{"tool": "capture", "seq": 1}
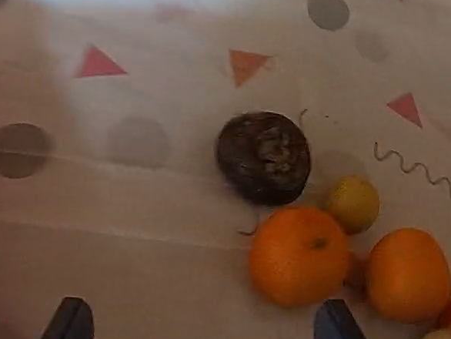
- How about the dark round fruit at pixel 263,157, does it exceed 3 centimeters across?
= Yes
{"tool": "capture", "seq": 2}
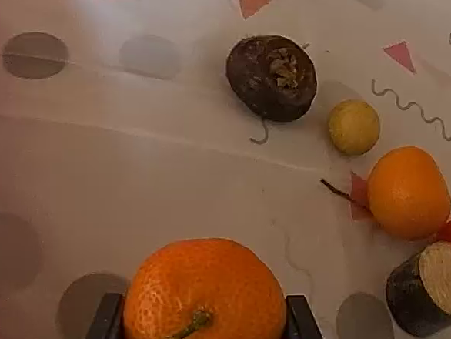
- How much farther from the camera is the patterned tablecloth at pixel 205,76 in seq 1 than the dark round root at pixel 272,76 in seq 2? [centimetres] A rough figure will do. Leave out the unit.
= 4
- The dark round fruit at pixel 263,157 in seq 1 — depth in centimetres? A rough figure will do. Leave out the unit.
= 20
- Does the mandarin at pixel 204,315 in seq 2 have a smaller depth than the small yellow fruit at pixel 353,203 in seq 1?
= Yes
